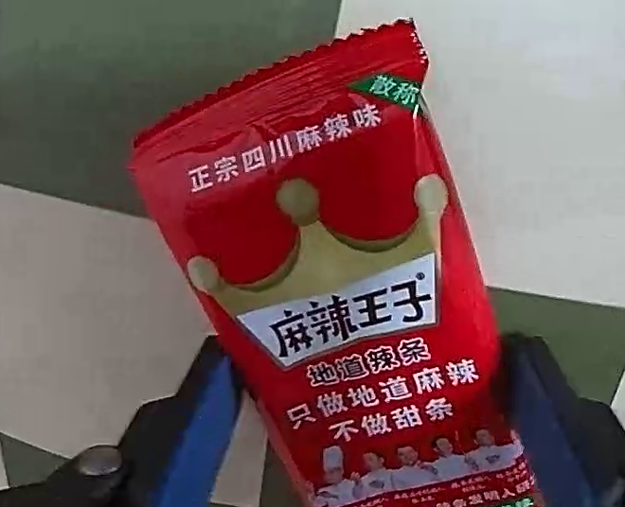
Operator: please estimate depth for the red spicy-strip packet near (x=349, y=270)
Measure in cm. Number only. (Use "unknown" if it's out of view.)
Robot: 9.9
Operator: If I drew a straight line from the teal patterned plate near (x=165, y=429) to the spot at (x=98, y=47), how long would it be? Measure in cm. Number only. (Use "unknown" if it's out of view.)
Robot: unknown
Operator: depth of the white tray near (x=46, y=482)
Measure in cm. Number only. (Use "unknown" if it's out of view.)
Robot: unknown
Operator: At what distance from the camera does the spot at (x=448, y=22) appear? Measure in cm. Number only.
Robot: 10.4
